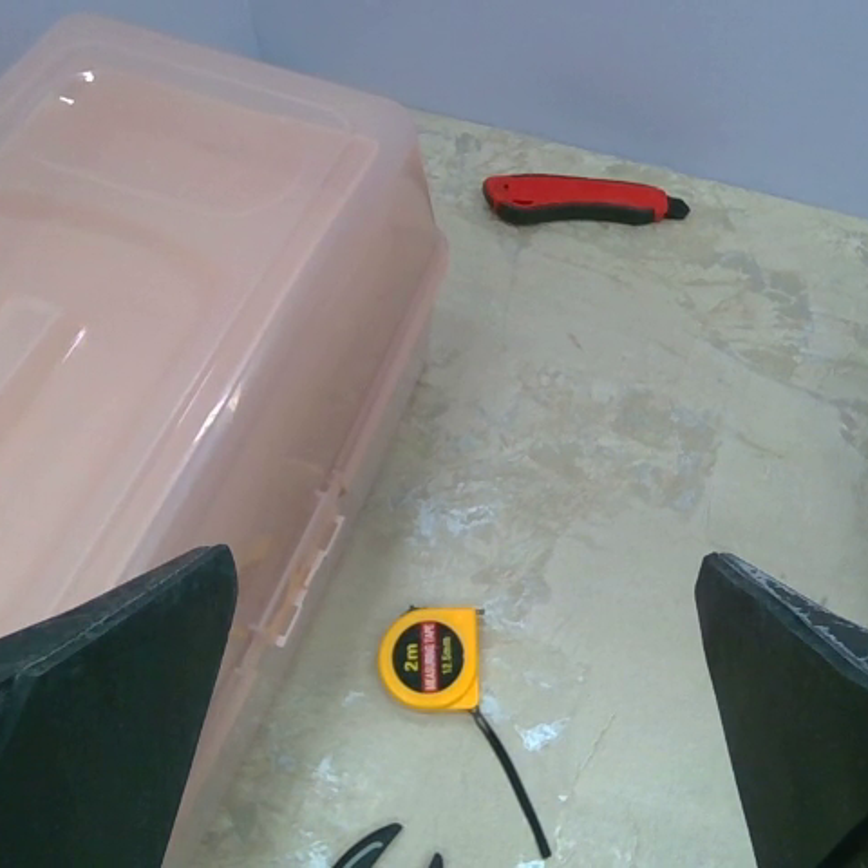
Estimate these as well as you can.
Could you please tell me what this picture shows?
A gripper's two dark fingers are held above a worn, pale surface with a few hand tools and a translucent pinkish plastic container on it.
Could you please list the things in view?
A translucent plastic box, a red and black utility knife, a yellow tape measure with a black strap, dark curved tips at the bottom edge, and two dark gripper fingers.
Would you say the yellow tape measure at (431, 657) is less than 16 centimeters from the gripper's fingertips?
no
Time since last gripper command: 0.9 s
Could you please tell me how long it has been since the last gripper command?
0.9 s
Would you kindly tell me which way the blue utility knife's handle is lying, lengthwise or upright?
Lying flat, but it's red and black, not blue.
